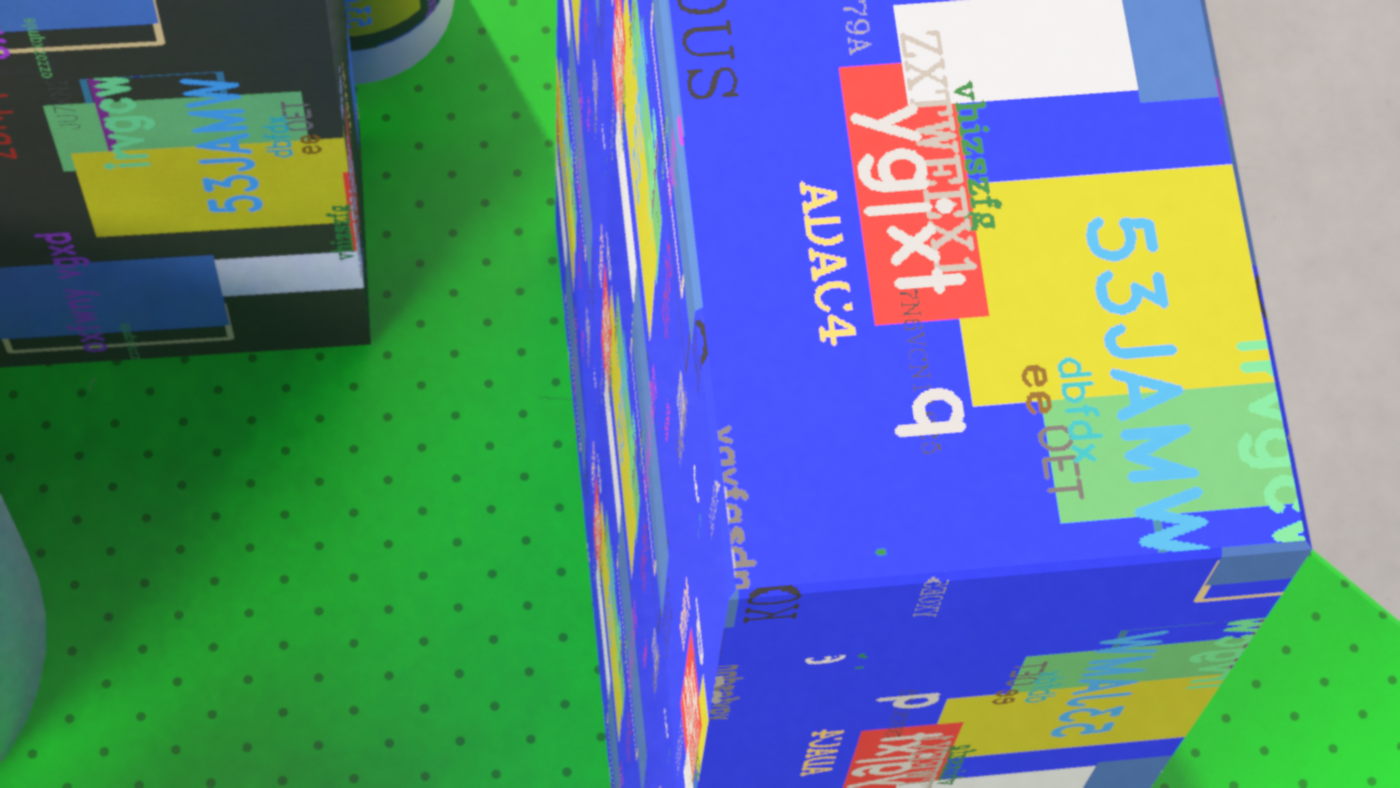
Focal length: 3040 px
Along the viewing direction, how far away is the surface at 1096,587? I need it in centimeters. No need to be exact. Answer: Approximately 32 cm
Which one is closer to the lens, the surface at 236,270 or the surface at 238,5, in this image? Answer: The surface at 238,5
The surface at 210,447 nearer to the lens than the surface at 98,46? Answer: No
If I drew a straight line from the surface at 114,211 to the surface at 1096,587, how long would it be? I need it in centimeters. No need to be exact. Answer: Approximately 31 cm
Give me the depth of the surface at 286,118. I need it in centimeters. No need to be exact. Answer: Approximately 55 cm
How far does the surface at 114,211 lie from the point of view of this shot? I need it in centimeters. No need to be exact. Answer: Approximately 58 cm
